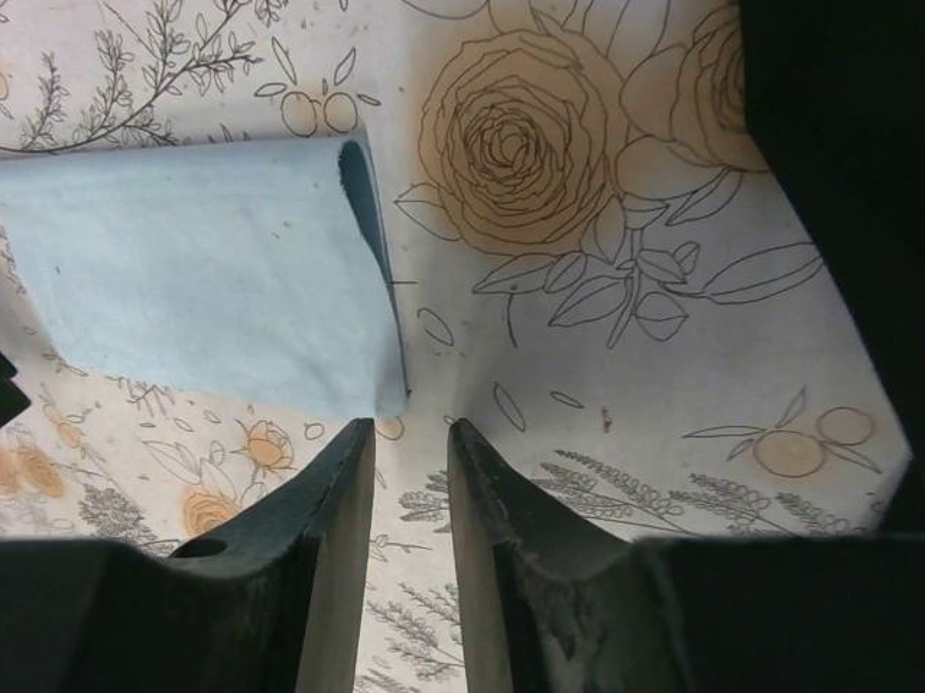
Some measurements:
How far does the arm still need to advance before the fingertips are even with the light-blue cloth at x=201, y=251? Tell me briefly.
About 4.1 centimeters, forward only.
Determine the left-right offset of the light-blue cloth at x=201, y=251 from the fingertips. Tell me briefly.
My estimate is 5.4 centimeters to the left.
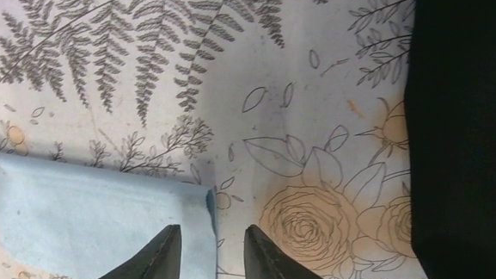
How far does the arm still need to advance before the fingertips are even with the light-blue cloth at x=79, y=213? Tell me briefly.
About 3.3 centimeters, forward only.
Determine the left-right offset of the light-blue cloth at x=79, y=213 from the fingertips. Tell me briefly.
My estimate is 7.0 centimeters to the left.
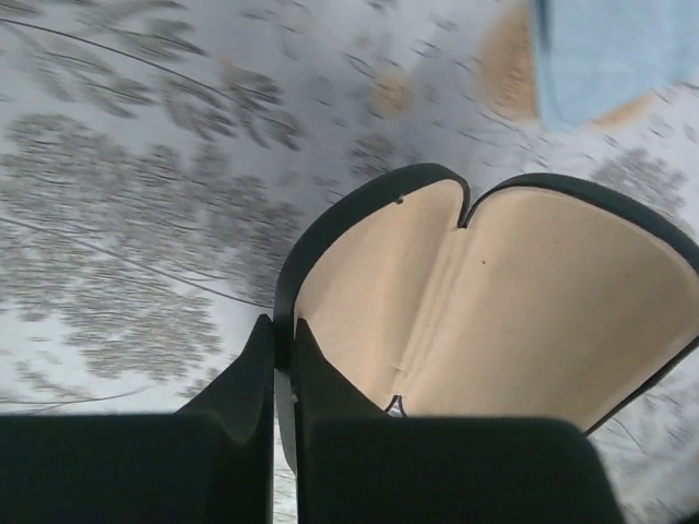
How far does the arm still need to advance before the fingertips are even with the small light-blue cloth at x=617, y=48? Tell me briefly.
About 8.2 centimeters, forward only.
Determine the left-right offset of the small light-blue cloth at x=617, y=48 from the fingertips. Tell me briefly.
My estimate is 11.6 centimeters to the right.
